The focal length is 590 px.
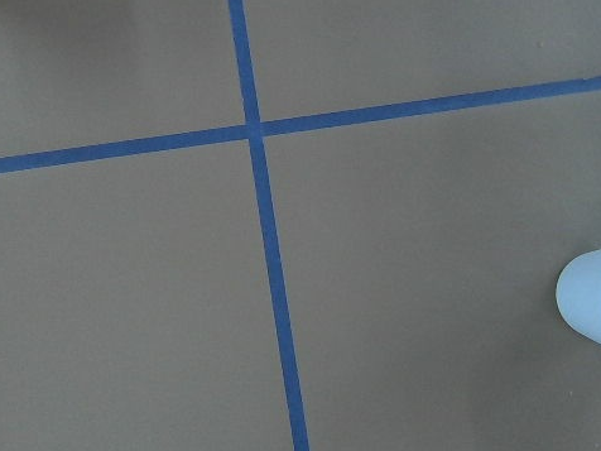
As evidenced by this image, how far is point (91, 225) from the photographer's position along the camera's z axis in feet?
1.264

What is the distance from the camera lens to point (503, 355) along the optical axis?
400mm

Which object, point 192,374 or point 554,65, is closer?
point 192,374

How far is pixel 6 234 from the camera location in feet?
1.251

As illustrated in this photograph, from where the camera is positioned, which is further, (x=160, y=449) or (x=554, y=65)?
(x=554, y=65)

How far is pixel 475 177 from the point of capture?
40.4 cm

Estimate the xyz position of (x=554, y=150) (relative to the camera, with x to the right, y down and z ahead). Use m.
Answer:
(0.176, -0.051, 0.408)

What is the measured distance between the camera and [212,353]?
0.387 m

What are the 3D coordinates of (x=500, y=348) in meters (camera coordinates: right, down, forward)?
(0.135, 0.083, 0.400)

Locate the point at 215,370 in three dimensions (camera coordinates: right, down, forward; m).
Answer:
(-0.056, 0.096, 0.387)

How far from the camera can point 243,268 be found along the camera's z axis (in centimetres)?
39.0

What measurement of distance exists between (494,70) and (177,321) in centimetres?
27.5

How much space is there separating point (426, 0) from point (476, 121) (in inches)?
3.58

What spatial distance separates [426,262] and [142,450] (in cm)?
22.5

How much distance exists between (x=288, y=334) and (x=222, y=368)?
0.159 ft

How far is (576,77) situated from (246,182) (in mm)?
241

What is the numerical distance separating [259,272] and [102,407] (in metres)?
0.134

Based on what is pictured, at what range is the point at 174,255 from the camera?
0.388 meters

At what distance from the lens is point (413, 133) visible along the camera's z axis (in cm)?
40.2

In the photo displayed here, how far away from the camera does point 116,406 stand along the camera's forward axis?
1.251 ft
